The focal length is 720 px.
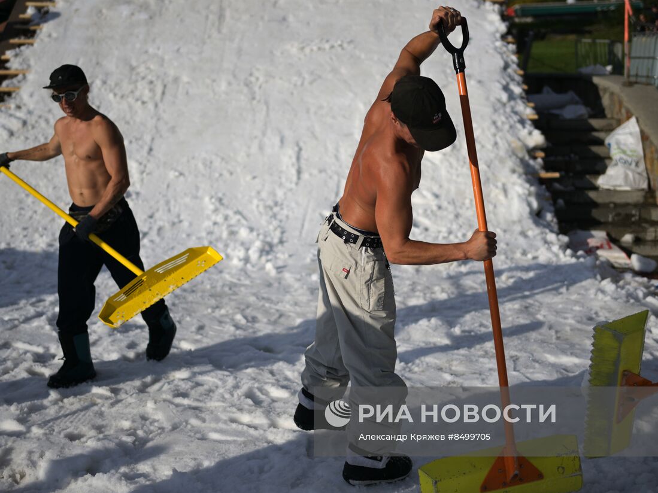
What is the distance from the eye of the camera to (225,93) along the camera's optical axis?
369 inches

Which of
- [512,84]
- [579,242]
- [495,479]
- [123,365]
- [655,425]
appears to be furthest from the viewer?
[512,84]

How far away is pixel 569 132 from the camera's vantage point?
9.57m

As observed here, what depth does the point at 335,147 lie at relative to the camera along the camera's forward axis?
28.6 feet

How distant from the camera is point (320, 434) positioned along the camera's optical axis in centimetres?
382

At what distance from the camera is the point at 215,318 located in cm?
590

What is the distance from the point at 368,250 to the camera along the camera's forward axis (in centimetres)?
324

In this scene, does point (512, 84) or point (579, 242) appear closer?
point (579, 242)

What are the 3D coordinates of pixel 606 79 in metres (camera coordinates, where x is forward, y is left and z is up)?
(10.21, -3.92, 2.36)

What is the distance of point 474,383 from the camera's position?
452cm

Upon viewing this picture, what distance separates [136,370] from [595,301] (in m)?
3.74

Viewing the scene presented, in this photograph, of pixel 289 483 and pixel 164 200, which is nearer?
pixel 289 483

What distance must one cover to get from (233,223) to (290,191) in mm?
830

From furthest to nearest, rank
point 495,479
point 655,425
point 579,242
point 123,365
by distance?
point 579,242 > point 123,365 > point 655,425 > point 495,479

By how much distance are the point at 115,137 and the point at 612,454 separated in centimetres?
335

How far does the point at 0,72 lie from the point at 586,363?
828cm

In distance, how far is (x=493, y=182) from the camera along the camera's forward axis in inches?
323

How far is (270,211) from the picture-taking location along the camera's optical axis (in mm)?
7993

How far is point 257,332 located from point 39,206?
3943 mm

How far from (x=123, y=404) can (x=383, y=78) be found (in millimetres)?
6209

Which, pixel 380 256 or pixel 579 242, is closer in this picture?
pixel 380 256

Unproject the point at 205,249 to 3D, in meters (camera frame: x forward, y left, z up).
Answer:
(4.52, 0.78, -0.02)

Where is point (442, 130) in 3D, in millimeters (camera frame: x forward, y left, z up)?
(2872, -453, 462)
